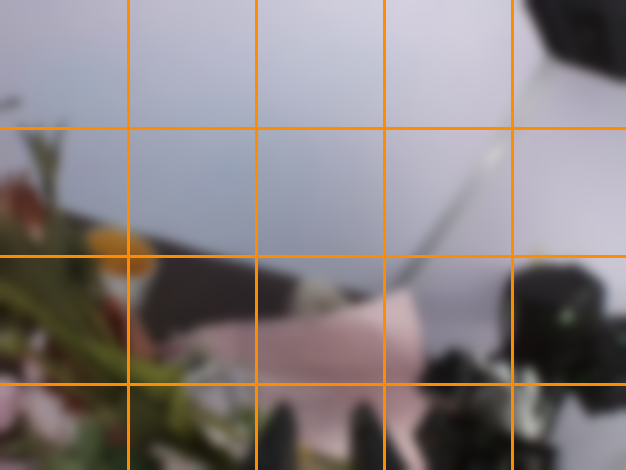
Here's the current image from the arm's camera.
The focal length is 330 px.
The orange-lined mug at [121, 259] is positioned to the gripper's left.
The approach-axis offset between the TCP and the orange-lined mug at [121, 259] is 9.3 in.
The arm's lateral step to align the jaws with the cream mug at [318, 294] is 0.3 in left.
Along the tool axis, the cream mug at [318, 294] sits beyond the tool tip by 13.4 in.
